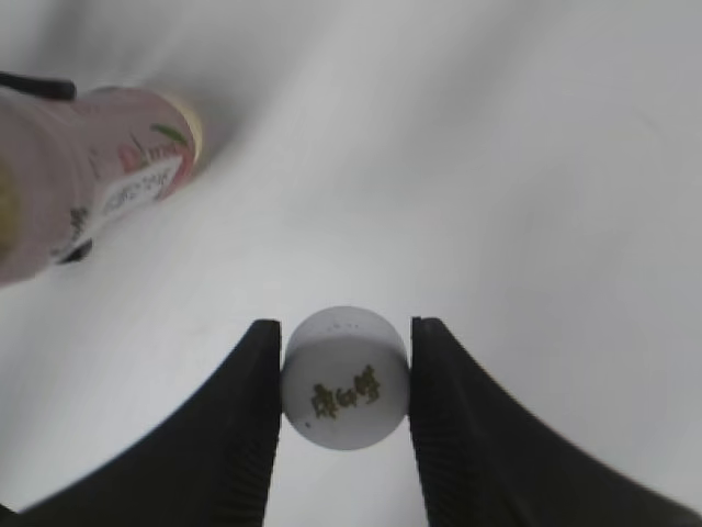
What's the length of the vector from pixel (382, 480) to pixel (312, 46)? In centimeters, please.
26.4 centimetres
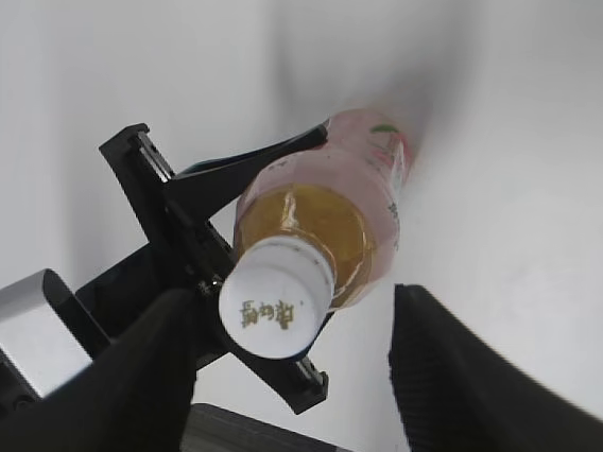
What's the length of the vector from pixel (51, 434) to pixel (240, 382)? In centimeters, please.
39.2 centimetres
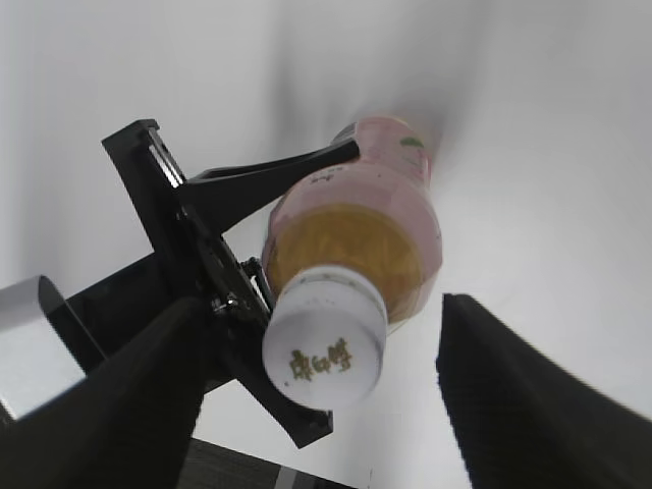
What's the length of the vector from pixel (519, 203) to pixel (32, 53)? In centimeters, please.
37.3 centimetres
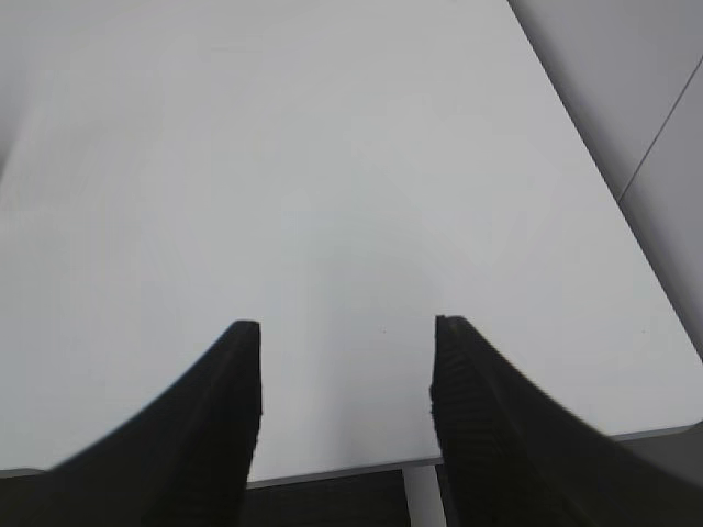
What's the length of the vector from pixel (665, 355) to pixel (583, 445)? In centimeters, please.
35.8 centimetres
